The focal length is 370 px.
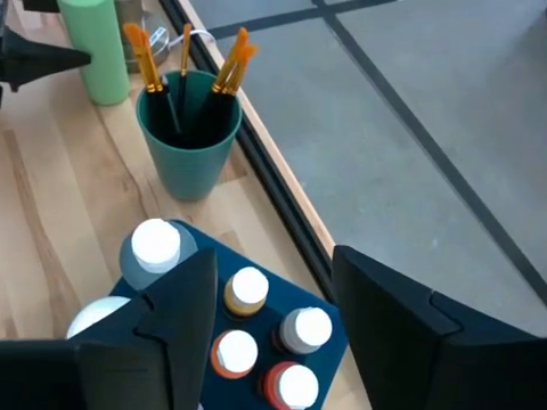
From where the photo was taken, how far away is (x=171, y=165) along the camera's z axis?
314mm

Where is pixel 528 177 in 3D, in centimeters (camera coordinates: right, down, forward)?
(110.8, -12.2, 169.1)

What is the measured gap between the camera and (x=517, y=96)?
1918 mm

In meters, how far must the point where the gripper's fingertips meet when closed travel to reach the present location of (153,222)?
0.125

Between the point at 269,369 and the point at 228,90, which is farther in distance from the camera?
the point at 228,90

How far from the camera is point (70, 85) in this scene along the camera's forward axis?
0.432m

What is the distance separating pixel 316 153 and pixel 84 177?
1.206 metres

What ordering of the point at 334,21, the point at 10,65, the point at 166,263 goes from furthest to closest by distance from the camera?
the point at 334,21 > the point at 10,65 > the point at 166,263

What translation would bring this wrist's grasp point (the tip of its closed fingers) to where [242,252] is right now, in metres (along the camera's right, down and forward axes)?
(-0.036, 0.031, 0.277)

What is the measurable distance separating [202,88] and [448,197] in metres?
1.450

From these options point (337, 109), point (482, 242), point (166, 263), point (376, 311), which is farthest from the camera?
point (337, 109)

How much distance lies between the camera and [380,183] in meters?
1.517

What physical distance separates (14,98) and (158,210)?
223mm

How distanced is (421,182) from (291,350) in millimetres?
1413

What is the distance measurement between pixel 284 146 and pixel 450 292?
0.816 meters

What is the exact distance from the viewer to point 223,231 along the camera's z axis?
393mm

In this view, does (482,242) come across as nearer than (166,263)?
No

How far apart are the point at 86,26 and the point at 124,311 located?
352mm

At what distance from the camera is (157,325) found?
0.062m

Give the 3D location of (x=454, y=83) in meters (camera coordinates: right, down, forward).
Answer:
(0.876, -0.591, 1.866)

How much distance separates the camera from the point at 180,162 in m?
0.301

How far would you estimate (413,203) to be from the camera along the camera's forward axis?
1.508 metres

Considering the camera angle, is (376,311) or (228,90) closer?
(376,311)

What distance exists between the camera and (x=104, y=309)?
207 mm

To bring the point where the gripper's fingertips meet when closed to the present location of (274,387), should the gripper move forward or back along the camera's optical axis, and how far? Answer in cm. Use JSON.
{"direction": "forward", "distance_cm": 15.6}

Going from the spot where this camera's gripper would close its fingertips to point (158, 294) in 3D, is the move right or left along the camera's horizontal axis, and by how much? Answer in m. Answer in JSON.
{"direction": "left", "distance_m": 0.026}

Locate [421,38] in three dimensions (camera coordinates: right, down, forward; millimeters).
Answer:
(760, -864, 1969)
